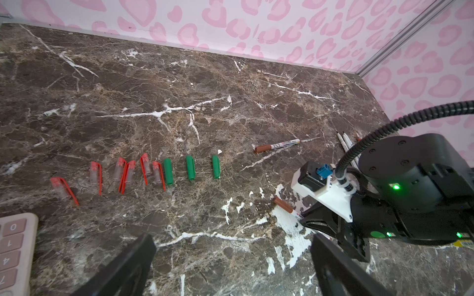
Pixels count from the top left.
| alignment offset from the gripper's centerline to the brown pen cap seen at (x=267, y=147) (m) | right: 0.088; down: 0.082 |
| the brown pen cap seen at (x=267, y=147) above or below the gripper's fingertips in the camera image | above |
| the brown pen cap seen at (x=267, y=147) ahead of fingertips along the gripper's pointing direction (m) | 0.277 |
